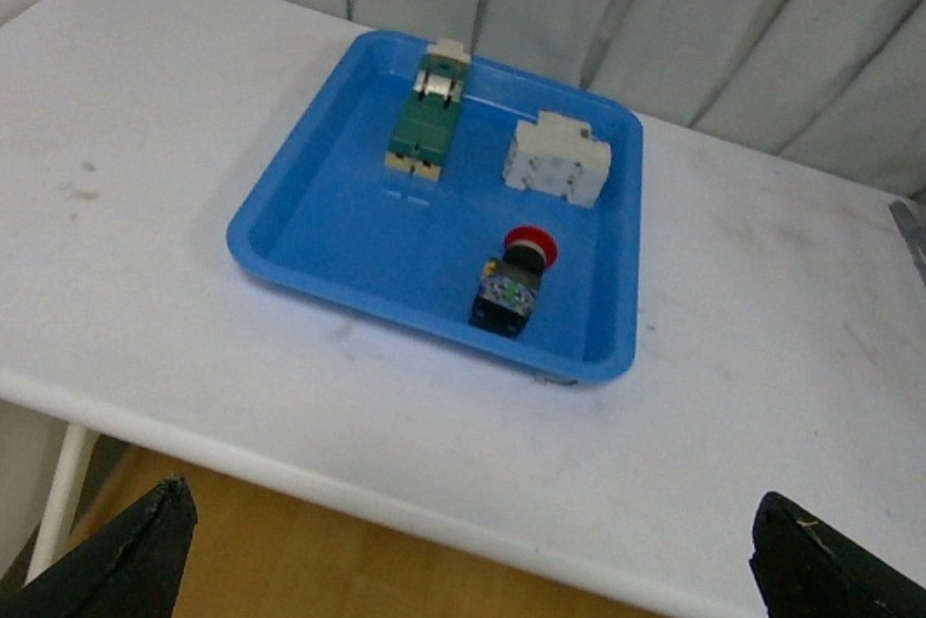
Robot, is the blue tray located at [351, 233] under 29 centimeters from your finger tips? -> no
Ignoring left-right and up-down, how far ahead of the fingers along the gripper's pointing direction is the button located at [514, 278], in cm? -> 32.2 centimeters
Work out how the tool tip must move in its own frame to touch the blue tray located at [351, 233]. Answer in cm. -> left by 4.2 centimeters / down by 10.8 centimeters / forward by 37.8 centimeters
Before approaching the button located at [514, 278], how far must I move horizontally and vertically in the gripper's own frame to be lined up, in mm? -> right by 64 millimeters / down by 117 millimeters
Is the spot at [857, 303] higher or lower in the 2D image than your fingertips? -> higher
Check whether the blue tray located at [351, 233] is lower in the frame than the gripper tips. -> no
